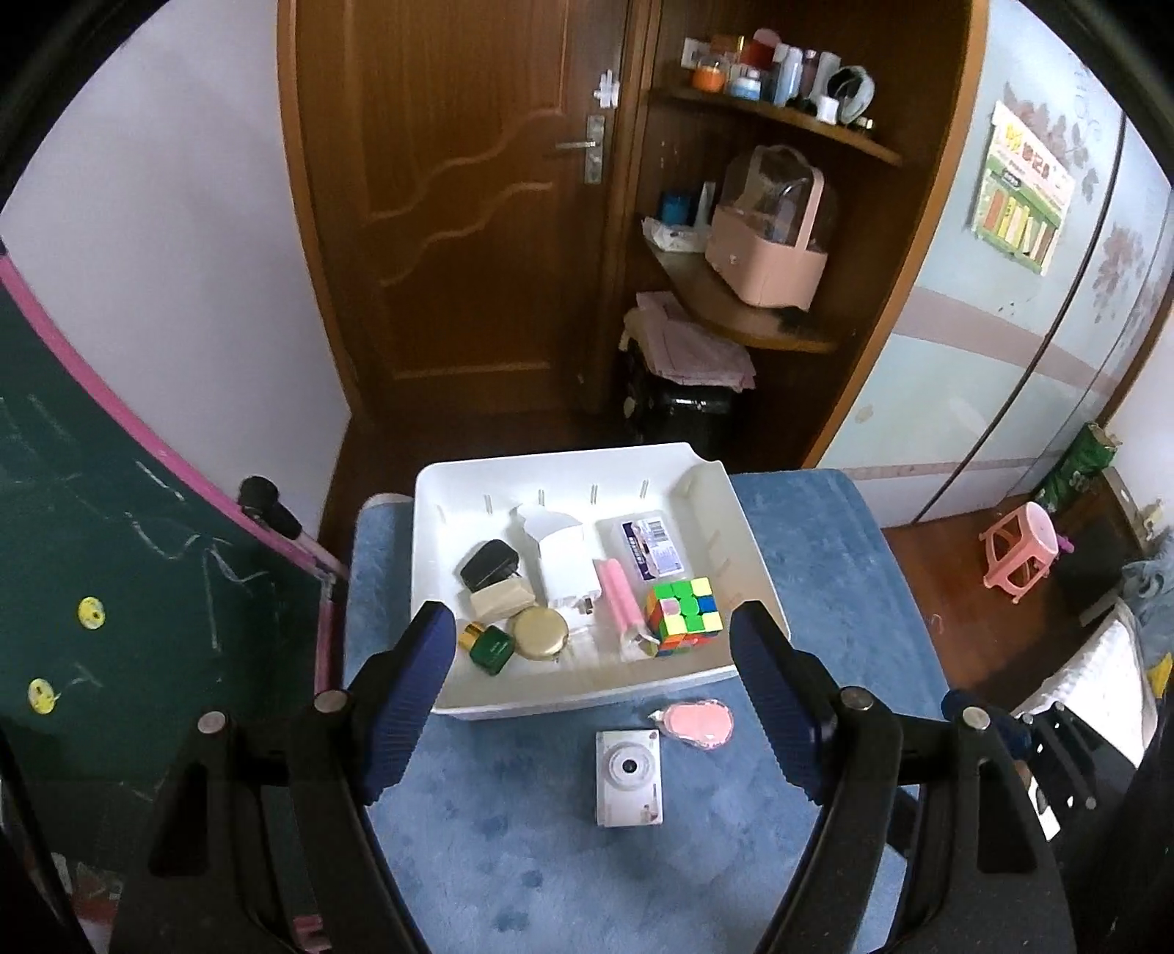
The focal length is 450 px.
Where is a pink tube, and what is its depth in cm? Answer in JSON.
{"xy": [621, 599], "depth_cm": 41.4}
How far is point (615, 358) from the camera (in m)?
1.388
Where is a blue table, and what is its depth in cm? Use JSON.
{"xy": [830, 588], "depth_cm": 46.6}
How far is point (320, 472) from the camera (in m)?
1.136
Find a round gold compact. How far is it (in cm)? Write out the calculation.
Location: (540, 633)
Edges: (535, 605), (546, 661)
Apparent span = √((546 − 535)² + (661 − 605)²) = 57 px
Physical span ≈ 5.4 cm
Distance from the camera = focal length × physical span / apparent span = 450 × 5.4 / 57 = 42.6 cm
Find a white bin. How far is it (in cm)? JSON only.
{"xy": [470, 478], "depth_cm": 44.7}
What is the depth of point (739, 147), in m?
0.867
